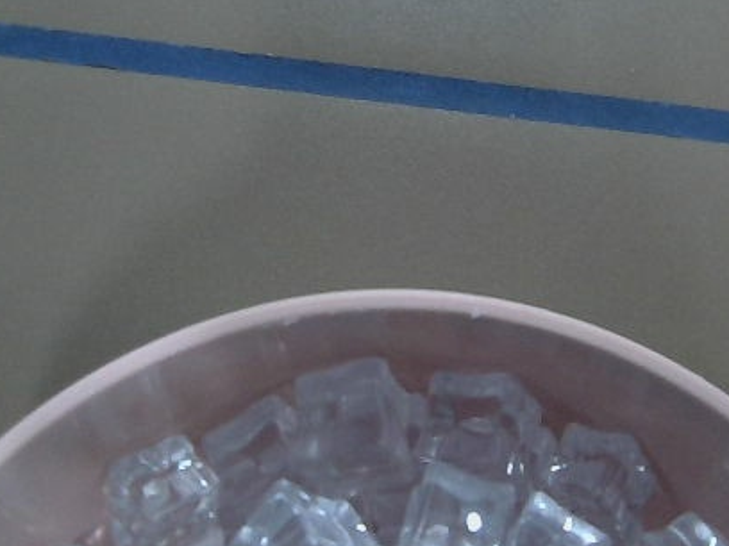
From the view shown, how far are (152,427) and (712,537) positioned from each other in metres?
0.126

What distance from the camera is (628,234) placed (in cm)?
24.0

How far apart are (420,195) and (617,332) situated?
7.0cm

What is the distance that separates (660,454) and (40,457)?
12.7 centimetres

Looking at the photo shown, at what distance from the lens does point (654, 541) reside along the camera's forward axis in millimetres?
185

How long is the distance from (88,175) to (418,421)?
0.124m

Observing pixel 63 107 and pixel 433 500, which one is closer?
pixel 433 500

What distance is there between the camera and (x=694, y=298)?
238 millimetres

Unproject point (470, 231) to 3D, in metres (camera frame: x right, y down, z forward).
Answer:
(0.031, -0.012, 0.241)

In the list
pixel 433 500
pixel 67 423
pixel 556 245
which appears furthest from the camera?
pixel 556 245

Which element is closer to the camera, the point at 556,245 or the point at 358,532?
the point at 358,532

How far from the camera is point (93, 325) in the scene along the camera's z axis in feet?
0.795

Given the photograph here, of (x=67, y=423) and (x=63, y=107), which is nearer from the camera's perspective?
(x=67, y=423)

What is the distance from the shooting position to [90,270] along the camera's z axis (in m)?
0.243

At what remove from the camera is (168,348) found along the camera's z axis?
0.474 ft

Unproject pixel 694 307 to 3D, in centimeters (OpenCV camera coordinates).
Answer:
(9.6, 1.0, 23.8)

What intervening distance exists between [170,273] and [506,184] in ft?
0.332

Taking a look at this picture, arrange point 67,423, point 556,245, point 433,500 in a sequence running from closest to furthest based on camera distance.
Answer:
point 67,423 < point 433,500 < point 556,245

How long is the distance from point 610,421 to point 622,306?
0.063m

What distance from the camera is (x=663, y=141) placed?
0.790 ft

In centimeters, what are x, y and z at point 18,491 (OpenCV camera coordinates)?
(-6.4, 4.0, 15.8)

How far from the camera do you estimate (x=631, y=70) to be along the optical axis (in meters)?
0.242

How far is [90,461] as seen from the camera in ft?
0.575
